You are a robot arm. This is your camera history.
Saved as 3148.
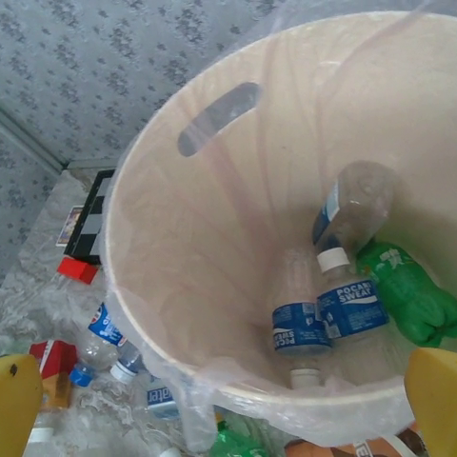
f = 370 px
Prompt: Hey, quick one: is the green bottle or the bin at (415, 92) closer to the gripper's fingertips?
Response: The bin.

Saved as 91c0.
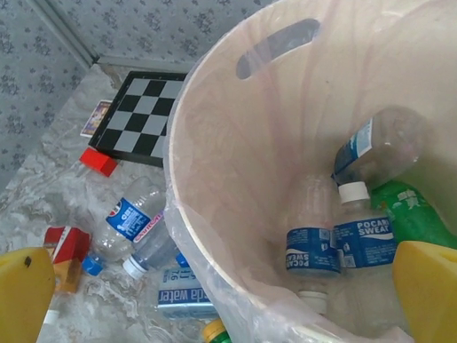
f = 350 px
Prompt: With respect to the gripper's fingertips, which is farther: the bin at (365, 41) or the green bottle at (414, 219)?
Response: The green bottle.

